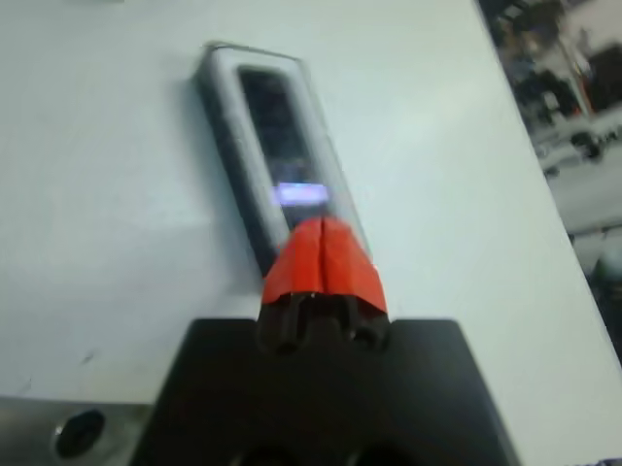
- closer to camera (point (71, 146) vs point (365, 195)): point (71, 146)
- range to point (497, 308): 25.1 cm
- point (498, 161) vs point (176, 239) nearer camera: point (176, 239)
